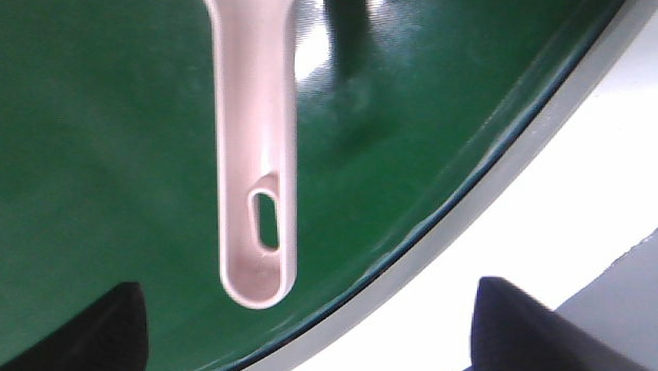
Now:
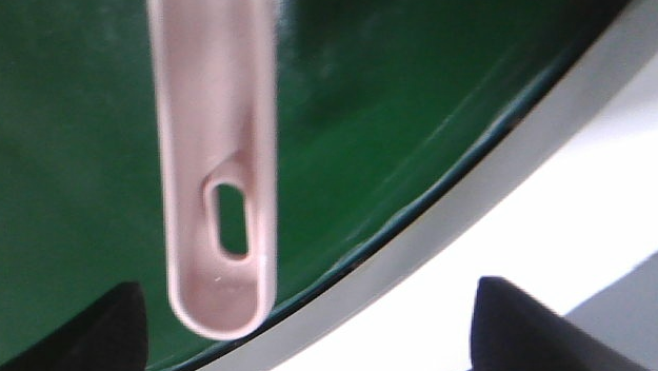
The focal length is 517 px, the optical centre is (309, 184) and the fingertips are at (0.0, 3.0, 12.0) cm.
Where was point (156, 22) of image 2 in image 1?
[219, 79]
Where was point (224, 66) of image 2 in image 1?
[265, 110]
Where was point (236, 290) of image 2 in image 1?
[268, 273]
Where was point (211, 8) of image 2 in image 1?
[258, 70]
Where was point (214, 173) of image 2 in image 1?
[255, 185]
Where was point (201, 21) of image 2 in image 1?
[251, 79]
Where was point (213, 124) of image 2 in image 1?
[256, 149]
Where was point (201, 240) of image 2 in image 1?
[245, 234]
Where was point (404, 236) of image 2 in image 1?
[420, 244]
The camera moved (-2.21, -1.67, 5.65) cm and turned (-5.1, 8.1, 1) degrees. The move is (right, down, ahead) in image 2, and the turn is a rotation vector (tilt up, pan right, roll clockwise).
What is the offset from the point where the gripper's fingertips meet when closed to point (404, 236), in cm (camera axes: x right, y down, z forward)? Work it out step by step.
Same point in image 1: (420, 244)
Lens distortion: small
Without the rotation = (420, 244) rotated by (5.1, -8.1, -1) degrees = (345, 196)
Shift in x = 345 - 404 = -59 px
Pixels from centre = 345 - 309 = 36 px
Depth = (focal length × move right - pixels from centre × move ahead) / shift = (517 × (-2.21) - 36 × 5.65) / (-59) = (-1142.57 - 203.4) / (-59) = -1345.97 / (-59) = 22.8 cm
Right of the camera = (x - centre x) × depth / focal length = (404 - 309) × 22.8 / 517 = 4.2 cm
Down from the camera = (y - centre y) × depth / focal length = (236 - 184) × 22.8 / 517 = 2.3 cm
From the fingertips = (right, down, depth) - fingertips = (4.2, 2.3, 22.8) - (0.0, 3.0, 12.0) = (4.2, -0.7, 10.8) cm
Between the fingers? no
